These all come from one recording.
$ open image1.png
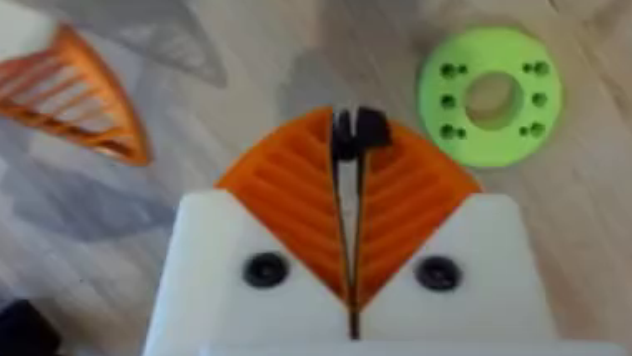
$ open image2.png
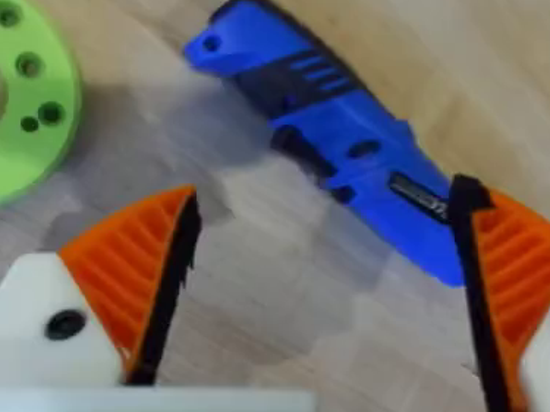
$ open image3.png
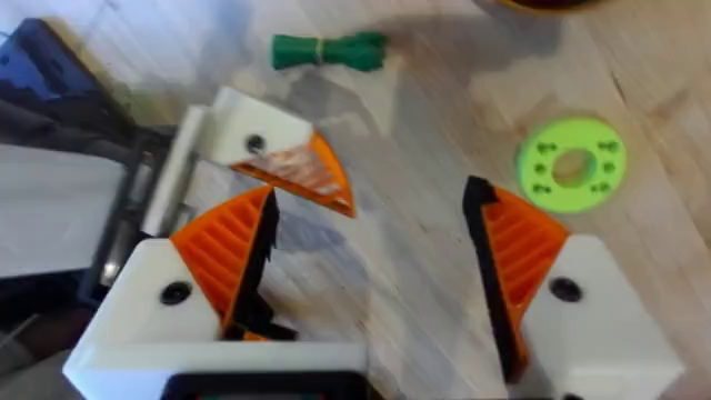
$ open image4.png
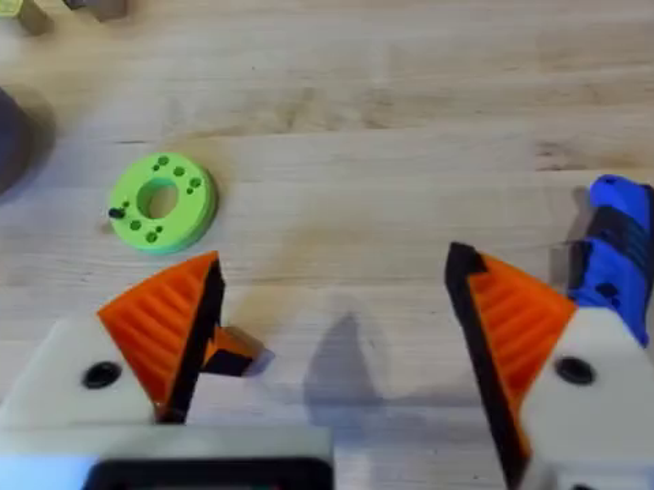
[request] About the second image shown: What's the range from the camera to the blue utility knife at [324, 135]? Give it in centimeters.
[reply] 24.8 cm
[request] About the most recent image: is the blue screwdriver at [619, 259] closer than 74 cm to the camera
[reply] yep
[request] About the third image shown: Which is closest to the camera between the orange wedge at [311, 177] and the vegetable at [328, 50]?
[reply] the orange wedge
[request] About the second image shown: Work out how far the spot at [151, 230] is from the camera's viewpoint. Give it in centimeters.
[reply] 15.5 cm
